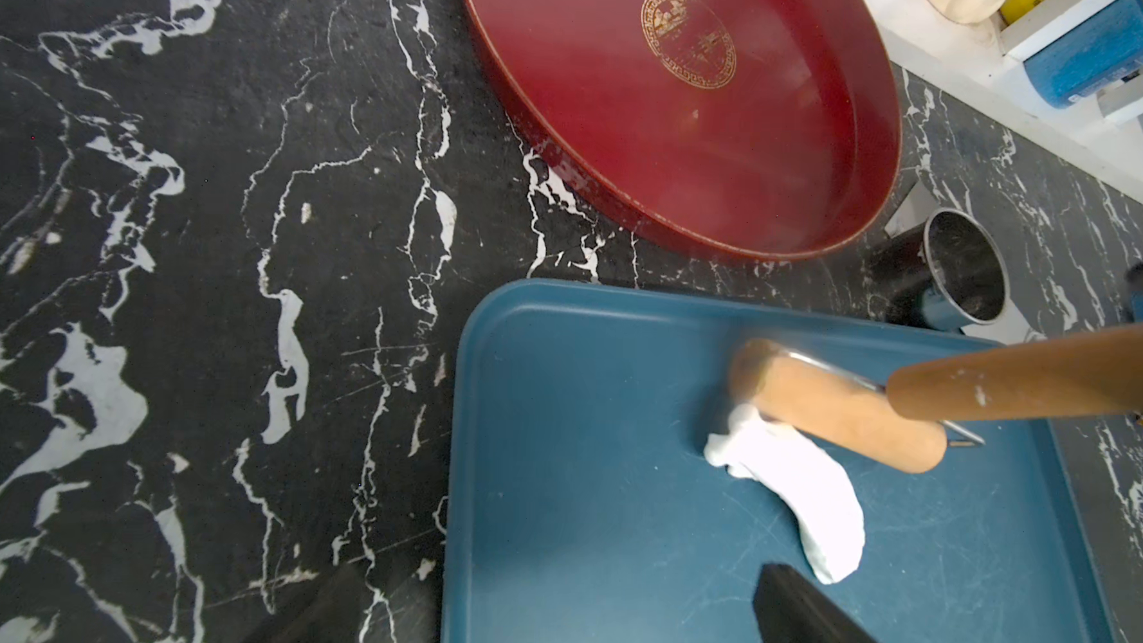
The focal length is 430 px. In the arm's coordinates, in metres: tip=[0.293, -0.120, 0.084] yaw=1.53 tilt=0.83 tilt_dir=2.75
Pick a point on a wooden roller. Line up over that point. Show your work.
Wooden roller: pixel (832, 408)
Spot straight below the gripper: (492, 546)
Gap right in the picture ≈ 0.139 m
Gap up in the picture ≈ 0.050 m
Picture right, in the arm's axes = (cos(yaw), sin(yaw)) = (cos(1.53), sin(1.53)) = (0.041, 0.999)
Picture up, in the arm's axes = (-sin(yaw), cos(yaw)) = (-0.999, 0.041)
Move = gap right * picture right + gap up * picture up = 0.139 * (0.041, 0.999) + 0.050 * (-0.999, 0.041) = (-0.044, 0.141) m
Target = tip + move = (0.293, -0.120) + (-0.044, 0.141) = (0.249, 0.021) m
Distance to move = sqrt((-0.044)^2 + 0.141^2) = 0.148 m
Lined up before moving (within 0.02 m)? 0.148 >= 0.02, so no
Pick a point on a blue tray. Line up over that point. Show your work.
Blue tray: pixel (594, 635)
Spot straight below the gripper: (492, 546)
Gap right in the picture ≈ 0.041 m
Gap up in the picture ≈ -0.031 m
Picture right, in the arm's axes = (cos(yaw), sin(yaw)) = (cos(1.53), sin(1.53)) = (0.041, 0.999)
Picture up, in the arm's axes = (-sin(yaw), cos(yaw)) = (-0.999, 0.041)
Move = gap right * picture right + gap up * picture up = 0.041 * (0.041, 0.999) + (-0.031) * (-0.999, 0.041) = (0.033, 0.040) m
Target = tip + move = (0.293, -0.120) + (0.033, 0.040) = (0.326, -0.080) m
Distance to move = sqrt(0.033^2 + 0.040^2) = 0.052 m
Lined up before moving (within 0.02 m)? 0.052 >= 0.02, so no
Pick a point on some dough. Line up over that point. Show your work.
Dough: pixel (792, 489)
Spot straight below the gripper: (492, 546)
Gap right in the picture ≈ 0.132 m
Gap up in the picture ≈ 0.018 m
Picture right, in the arm's axes = (cos(yaw), sin(yaw)) = (cos(1.53), sin(1.53)) = (0.041, 0.999)
Picture up, in the arm's axes = (-sin(yaw), cos(yaw)) = (-0.999, 0.041)
Move = gap right * picture right + gap up * picture up = 0.132 * (0.041, 0.999) + 0.018 * (-0.999, 0.041) = (-0.013, 0.133) m
Target = tip + move = (0.293, -0.120) + (-0.013, 0.133) = (0.280, 0.013) m
Distance to move = sqrt((-0.013)^2 + 0.133^2) = 0.134 m
Lined up before moving (within 0.02 m)? 0.134 >= 0.02, so no
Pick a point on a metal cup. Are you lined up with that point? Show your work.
Metal cup: pixel (961, 268)
Spot straight below the gripper: (492, 546)
Gap right in the picture ≈ 0.295 m
Gap up in the picture ≈ 0.145 m
Picture right, in the arm's axes = (cos(yaw), sin(yaw)) = (cos(1.53), sin(1.53)) = (0.041, 0.999)
Picture up, in the arm's axes = (-sin(yaw), cos(yaw)) = (-0.999, 0.041)
Move = gap right * picture right + gap up * picture up = 0.295 * (0.041, 0.999) + 0.145 * (-0.999, 0.041) = (-0.133, 0.301) m
Target = tip + move = (0.293, -0.120) + (-0.133, 0.301) = (0.160, 0.181) m
Distance to move = sqrt((-0.133)^2 + 0.301^2) = 0.329 m
Lined up (within 0.02 m)? 0.329 >= 0.02, so no
